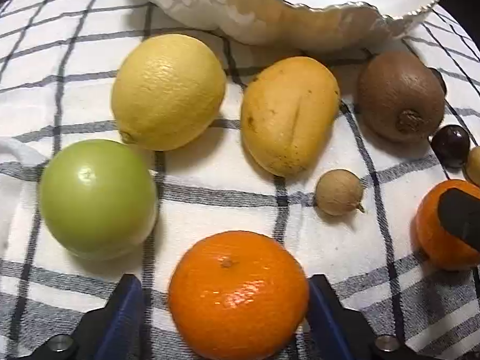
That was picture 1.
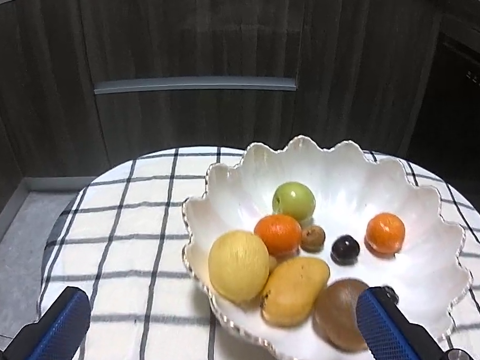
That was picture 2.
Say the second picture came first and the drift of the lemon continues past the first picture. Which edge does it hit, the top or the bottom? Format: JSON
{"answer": "the top"}
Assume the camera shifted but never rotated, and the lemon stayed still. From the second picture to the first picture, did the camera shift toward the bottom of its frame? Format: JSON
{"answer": "yes"}
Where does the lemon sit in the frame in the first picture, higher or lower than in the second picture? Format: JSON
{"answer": "higher"}
